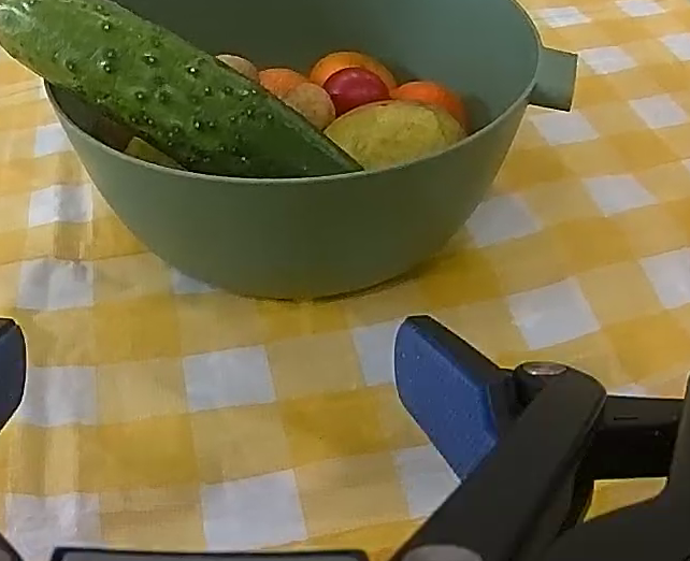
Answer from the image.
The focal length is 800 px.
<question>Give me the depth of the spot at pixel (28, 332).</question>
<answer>28.8cm.</answer>
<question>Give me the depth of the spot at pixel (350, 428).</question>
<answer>26.7cm.</answer>
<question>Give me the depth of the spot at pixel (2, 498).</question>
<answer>23.9cm.</answer>
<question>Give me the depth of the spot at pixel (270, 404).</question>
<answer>27.4cm.</answer>
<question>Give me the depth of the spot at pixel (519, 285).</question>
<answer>31.3cm.</answer>
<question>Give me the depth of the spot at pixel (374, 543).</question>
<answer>23.5cm.</answer>
